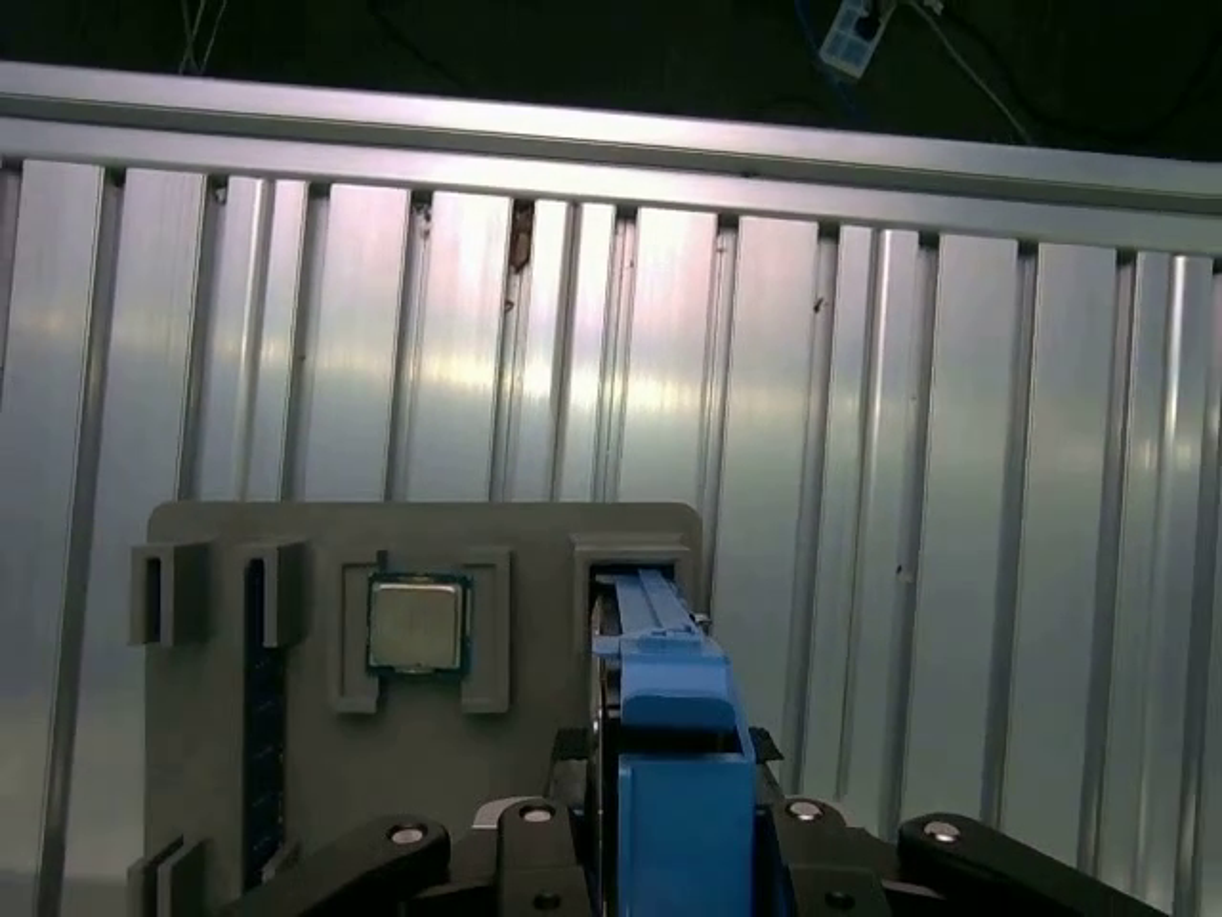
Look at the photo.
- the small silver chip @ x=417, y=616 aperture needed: 0.033 meters.
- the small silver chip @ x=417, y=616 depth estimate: 0.269 meters.
